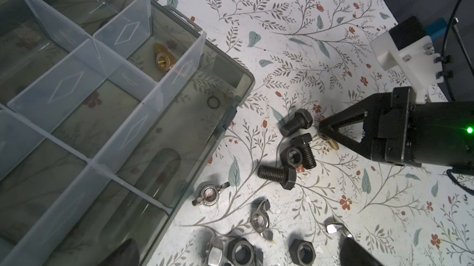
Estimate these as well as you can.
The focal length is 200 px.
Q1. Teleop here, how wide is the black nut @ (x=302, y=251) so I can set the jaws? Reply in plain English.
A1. Somewhere near 0.028 m.

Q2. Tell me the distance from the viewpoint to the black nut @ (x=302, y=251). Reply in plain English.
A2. Estimated at 0.222 m.

